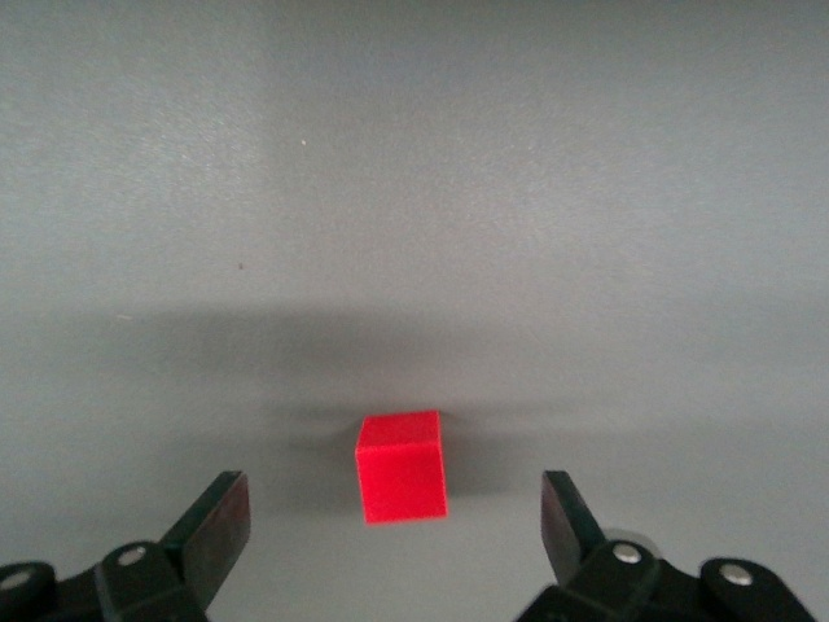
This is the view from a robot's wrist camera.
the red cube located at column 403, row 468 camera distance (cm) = 20.3
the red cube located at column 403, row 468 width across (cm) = 3.5
